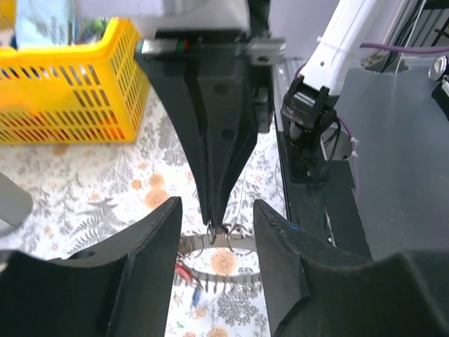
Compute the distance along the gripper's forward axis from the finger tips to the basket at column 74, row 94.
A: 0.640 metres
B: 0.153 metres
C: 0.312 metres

C

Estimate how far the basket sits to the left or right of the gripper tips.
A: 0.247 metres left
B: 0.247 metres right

A

